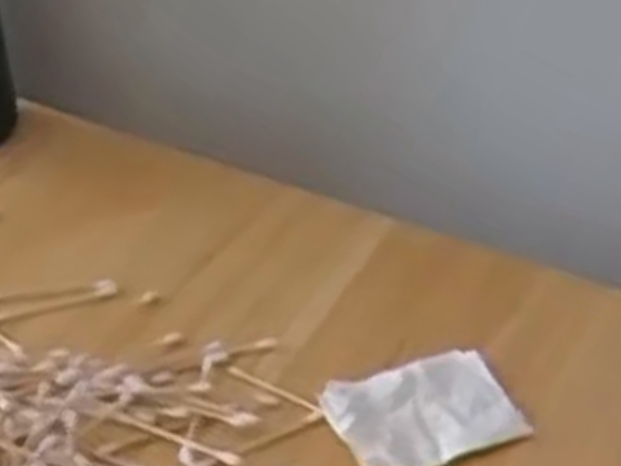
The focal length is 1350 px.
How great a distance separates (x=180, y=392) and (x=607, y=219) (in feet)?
0.917

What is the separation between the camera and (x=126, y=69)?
2.911ft

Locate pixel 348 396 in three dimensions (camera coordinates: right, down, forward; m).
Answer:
(0.018, 0.078, 0.640)

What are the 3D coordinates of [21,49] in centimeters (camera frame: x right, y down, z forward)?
(-19.9, -12.7, 93.4)

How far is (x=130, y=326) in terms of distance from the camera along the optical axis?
0.698 metres

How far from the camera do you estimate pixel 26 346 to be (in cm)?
68.5

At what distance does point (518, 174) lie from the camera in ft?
2.549

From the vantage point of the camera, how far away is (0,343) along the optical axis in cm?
67.1

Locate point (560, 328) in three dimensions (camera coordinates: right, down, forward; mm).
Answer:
(123, 47, 658)

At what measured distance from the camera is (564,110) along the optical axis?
0.722 m

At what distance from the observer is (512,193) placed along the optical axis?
791 mm

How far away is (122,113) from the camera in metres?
0.907

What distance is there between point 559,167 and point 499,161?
36mm

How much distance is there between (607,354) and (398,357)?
10.1cm

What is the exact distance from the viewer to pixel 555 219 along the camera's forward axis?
789 millimetres
